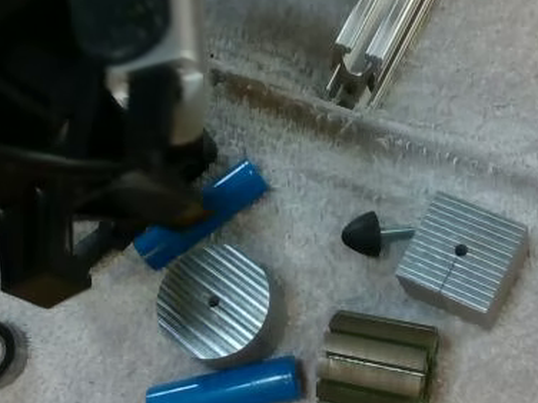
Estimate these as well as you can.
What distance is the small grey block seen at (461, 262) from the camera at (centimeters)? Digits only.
33.9

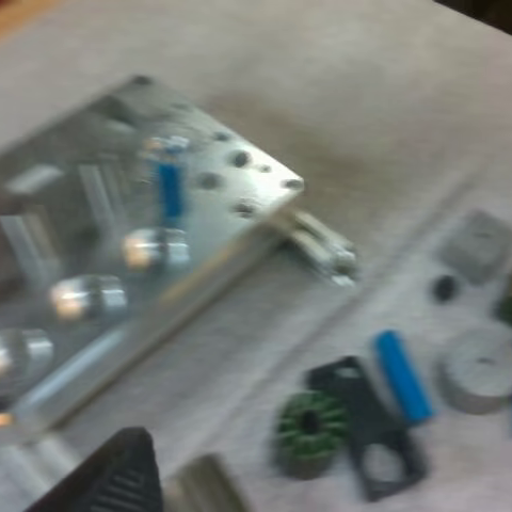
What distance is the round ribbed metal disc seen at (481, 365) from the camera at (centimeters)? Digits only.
39.8

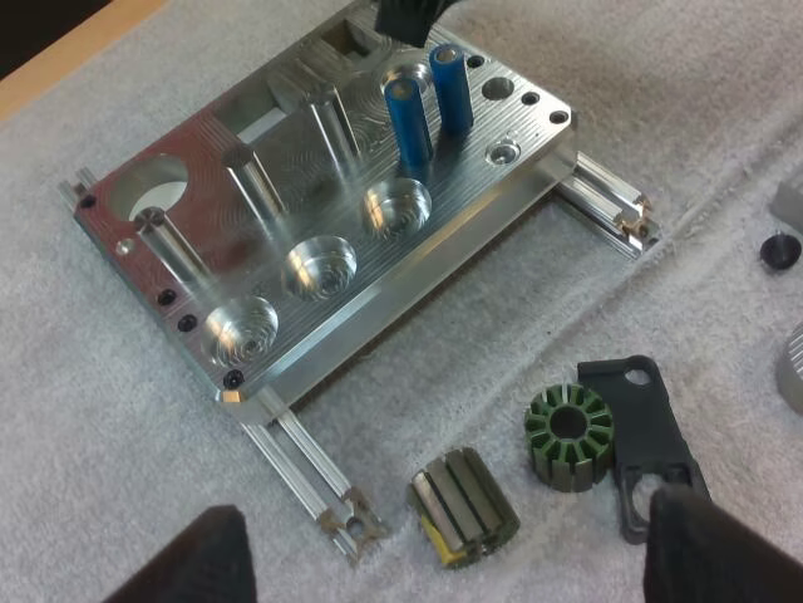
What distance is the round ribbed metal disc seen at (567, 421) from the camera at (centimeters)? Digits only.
34.6

